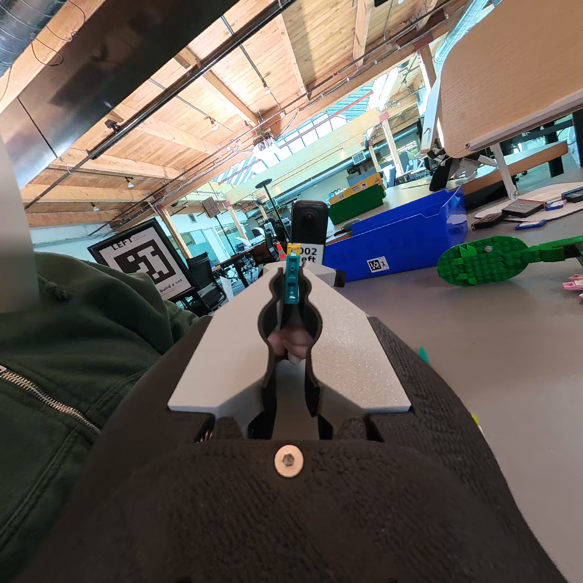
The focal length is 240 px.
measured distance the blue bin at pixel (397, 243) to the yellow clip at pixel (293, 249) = 37.6 cm
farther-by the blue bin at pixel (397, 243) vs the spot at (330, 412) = 39.3 cm
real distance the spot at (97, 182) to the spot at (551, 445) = 667.1 cm
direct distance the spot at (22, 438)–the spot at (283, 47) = 558.9 cm
